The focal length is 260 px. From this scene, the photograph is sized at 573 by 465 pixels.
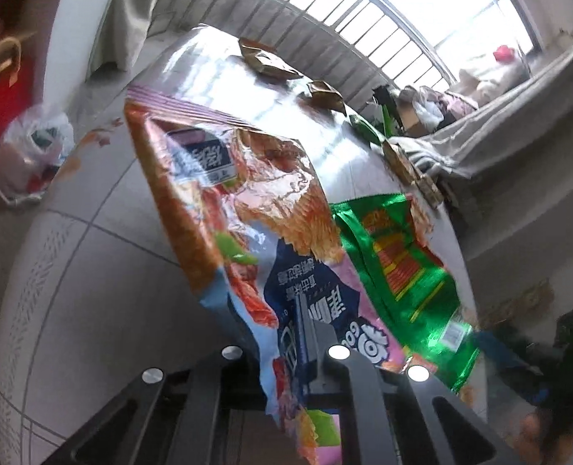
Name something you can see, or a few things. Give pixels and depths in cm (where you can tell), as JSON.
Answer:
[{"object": "green snack bag", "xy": [397, 254], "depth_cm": 24.9}, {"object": "clear plastic bag", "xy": [31, 159]}, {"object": "white table", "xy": [93, 296], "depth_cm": 8.8}]

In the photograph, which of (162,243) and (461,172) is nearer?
(162,243)

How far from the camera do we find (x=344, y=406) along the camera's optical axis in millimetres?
59

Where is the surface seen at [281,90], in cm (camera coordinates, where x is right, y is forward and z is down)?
(-0.6, 36.1, -22.4)

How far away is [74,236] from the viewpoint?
9.6 cm

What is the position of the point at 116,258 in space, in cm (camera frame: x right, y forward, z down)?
(-8.3, 10.5, 1.2)

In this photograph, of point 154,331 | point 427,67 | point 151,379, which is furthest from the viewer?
point 427,67

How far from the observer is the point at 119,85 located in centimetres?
82.2

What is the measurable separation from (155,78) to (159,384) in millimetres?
270

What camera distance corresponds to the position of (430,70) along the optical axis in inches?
63.46

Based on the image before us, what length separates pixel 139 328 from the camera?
0.313 ft

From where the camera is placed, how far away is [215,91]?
24.9 cm

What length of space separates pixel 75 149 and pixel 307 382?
0.648ft

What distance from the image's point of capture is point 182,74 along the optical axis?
0.765ft

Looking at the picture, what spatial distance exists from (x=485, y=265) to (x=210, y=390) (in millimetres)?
1783

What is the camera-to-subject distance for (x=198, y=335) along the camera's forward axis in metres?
0.112

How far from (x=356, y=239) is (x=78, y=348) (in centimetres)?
22.1

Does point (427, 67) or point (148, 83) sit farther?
point (427, 67)
